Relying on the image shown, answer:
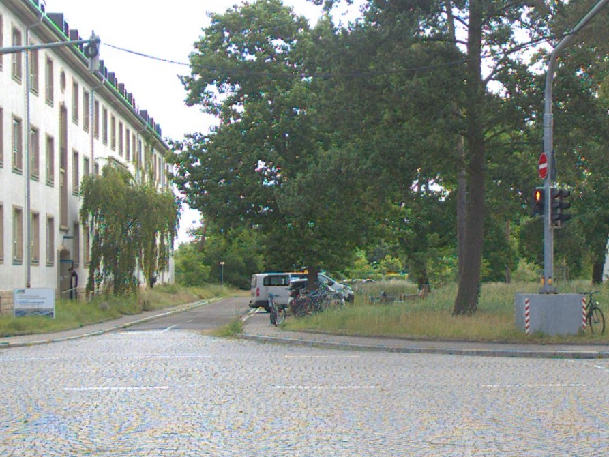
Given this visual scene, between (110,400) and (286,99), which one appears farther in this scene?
(286,99)

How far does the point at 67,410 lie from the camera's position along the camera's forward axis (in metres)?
13.1

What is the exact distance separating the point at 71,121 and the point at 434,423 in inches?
1833

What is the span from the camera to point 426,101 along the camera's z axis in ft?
96.0

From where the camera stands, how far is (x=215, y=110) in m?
49.9

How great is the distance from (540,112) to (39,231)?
1065 inches

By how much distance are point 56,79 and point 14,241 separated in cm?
1107

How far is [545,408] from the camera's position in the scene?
13051 mm

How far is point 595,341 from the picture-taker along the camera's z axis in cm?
2434

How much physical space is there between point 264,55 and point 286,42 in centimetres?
127

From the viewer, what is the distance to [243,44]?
151 ft

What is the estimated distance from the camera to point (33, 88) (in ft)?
159

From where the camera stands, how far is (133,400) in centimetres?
1414

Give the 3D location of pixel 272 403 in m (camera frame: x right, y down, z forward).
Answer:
(-0.40, 2.08, 13.73)

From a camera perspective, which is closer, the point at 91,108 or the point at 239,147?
the point at 239,147

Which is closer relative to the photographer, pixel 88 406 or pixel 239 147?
pixel 88 406

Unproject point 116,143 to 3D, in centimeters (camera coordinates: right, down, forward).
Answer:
(-1174, -506, 7004)

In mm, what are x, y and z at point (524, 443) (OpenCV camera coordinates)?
(2069, 1925, 10202)

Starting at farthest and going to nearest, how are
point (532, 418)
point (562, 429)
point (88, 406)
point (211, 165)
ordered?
1. point (211, 165)
2. point (88, 406)
3. point (532, 418)
4. point (562, 429)

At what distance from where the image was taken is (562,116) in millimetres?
28500

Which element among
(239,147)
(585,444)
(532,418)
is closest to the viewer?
(585,444)

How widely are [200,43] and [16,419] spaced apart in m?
37.6

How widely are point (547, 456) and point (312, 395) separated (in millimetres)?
5616
